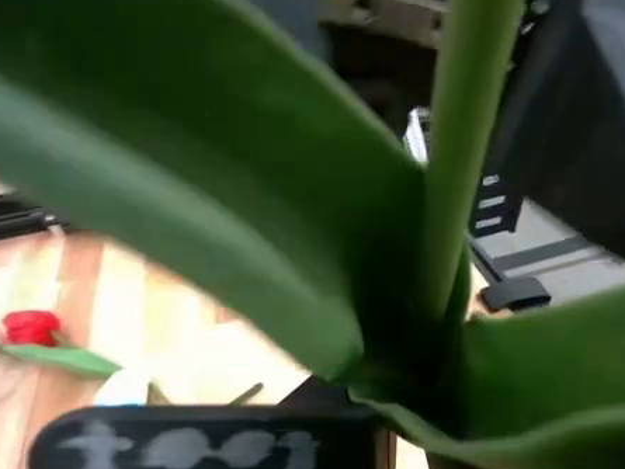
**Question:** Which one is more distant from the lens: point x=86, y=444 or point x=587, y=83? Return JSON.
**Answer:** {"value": "point x=587, y=83"}

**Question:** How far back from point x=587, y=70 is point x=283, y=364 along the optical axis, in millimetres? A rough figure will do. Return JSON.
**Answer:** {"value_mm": 303}

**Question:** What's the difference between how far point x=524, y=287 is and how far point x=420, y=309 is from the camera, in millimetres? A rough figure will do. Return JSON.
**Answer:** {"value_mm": 319}

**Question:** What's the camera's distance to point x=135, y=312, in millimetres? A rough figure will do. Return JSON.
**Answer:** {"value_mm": 443}

